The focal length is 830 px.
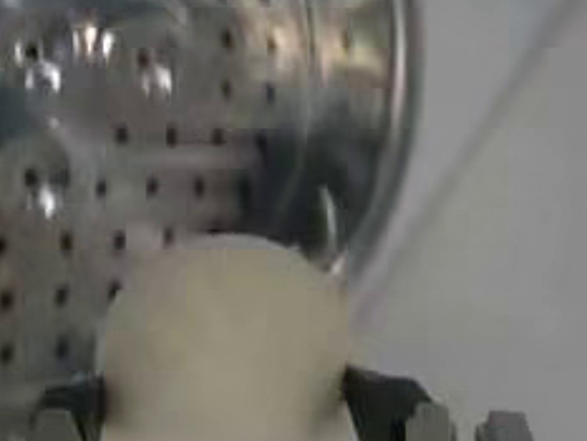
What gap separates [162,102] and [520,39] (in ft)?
1.441

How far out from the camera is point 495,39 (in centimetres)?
70.1

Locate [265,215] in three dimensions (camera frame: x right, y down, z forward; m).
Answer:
(-0.014, -0.003, 0.395)

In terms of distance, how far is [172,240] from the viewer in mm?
373

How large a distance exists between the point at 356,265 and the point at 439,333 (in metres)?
0.259

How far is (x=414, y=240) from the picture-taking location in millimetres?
662

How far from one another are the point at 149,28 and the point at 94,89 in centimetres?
3.8

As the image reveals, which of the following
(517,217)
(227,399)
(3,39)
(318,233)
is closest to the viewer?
(227,399)

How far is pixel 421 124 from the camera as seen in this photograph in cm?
66.2

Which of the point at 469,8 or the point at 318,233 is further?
the point at 469,8

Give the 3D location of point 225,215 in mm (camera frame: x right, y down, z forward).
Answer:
(-33, -2, 386)

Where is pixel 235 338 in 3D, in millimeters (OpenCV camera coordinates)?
(-17, 33, 233)

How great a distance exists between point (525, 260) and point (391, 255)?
10.7cm

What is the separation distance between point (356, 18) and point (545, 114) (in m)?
0.335

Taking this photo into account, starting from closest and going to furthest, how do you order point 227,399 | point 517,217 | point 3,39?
1. point 227,399
2. point 3,39
3. point 517,217

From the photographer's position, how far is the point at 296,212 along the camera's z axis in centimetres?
38.1

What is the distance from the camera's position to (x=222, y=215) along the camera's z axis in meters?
0.386

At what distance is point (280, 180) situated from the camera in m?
0.403

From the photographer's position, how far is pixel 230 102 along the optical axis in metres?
0.385

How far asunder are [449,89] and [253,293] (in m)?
0.475

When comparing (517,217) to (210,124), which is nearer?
(210,124)

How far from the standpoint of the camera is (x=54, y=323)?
1.141ft

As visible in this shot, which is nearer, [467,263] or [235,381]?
[235,381]
